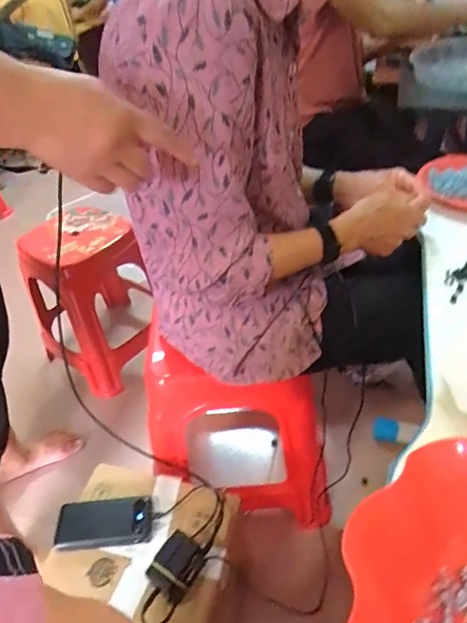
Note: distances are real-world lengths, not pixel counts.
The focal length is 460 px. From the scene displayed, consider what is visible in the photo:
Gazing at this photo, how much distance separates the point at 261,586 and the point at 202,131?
841 mm

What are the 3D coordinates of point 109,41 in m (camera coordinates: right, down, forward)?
(-0.137, -0.299, 0.513)

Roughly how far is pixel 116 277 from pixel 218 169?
110.2cm

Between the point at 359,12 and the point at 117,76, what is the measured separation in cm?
80.4

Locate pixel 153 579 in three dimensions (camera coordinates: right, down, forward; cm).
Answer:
(-11.4, 38.4, 66.4)

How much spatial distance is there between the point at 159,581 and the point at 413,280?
58.9cm

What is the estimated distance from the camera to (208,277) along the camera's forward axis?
22.20 inches

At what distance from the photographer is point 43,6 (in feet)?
7.054

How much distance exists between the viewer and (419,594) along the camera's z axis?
30.0cm

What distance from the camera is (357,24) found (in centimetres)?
107.3

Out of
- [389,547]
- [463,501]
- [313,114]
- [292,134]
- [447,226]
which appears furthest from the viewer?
[313,114]

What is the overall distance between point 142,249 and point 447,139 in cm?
69.7

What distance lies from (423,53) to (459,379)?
2.748 feet

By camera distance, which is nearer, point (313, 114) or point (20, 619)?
point (20, 619)

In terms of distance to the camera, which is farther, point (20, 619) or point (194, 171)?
point (194, 171)

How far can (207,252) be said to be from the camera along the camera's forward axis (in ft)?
1.851

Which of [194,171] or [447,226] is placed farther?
[447,226]

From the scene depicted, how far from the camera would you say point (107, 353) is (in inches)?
51.04

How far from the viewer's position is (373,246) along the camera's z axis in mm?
665

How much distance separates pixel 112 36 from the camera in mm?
508

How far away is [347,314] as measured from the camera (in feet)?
2.461

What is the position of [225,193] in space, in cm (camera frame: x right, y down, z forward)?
(-0.9, -13.4, 52.7)

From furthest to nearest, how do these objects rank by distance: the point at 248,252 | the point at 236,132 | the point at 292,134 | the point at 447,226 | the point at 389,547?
the point at 447,226, the point at 292,134, the point at 248,252, the point at 236,132, the point at 389,547
